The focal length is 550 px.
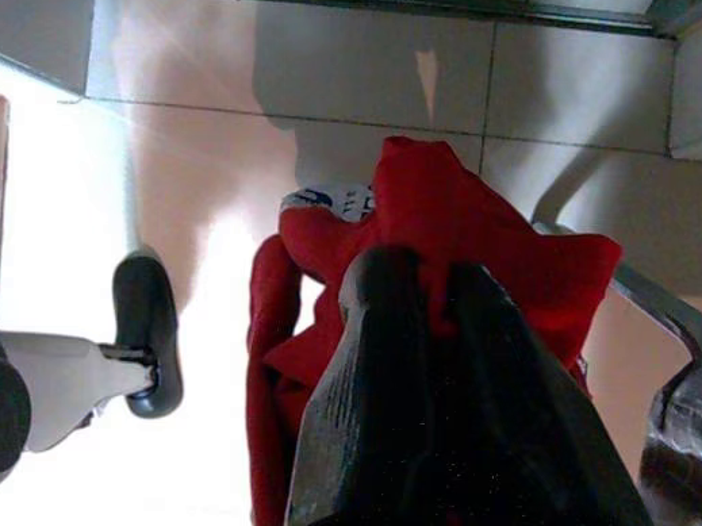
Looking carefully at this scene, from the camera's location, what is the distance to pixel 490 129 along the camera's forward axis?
0.61 m

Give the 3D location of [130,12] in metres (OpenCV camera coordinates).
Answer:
(-0.255, -0.291, 0.639)

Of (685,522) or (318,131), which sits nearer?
(685,522)

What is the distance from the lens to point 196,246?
653mm

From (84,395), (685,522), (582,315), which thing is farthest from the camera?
(84,395)

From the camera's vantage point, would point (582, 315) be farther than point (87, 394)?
No

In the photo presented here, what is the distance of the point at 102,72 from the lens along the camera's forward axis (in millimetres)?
647

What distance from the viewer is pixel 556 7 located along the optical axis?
61.0cm

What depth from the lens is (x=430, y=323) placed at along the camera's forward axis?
0.258 ft

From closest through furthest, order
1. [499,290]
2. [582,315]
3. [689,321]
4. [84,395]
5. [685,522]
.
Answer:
[499,290], [582,315], [685,522], [689,321], [84,395]

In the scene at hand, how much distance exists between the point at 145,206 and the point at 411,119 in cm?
32.8

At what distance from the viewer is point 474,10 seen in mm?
613

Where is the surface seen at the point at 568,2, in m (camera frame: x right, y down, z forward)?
(0.252, -0.302, 0.607)

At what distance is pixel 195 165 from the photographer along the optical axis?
0.65 m

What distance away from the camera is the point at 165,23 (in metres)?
0.64

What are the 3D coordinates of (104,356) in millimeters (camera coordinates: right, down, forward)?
(-235, 89, 538)

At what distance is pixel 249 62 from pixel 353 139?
15.0cm

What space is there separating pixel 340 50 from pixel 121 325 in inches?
15.89

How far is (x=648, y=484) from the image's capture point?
0.913ft

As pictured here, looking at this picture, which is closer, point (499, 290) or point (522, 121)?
point (499, 290)

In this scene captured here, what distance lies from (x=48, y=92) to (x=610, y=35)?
2.093 ft

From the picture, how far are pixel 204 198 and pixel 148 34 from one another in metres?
0.20

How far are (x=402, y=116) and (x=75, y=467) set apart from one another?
0.58m
